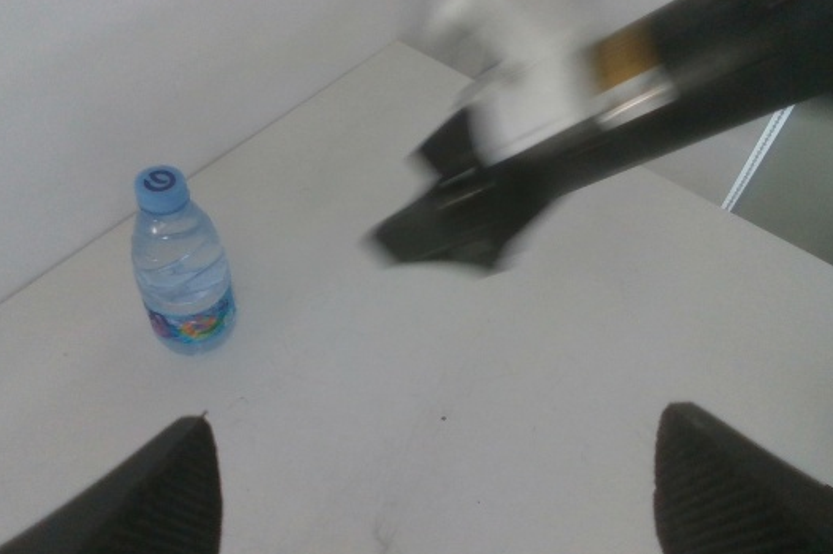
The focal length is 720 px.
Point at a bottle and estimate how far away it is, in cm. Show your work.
Pixel: (184, 265)
Opposite edges: (133, 269), (219, 240)
Apparent size = √((219 - 133)² + (269 - 240)²) = 91 px
Real size ≈ 5.9 cm
Distance from the camera = focal length · real size / apparent size = 720 · 5.9 / 91 = 46.7 cm
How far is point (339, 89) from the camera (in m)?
0.819
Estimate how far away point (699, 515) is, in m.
0.103
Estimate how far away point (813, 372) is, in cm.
60.1
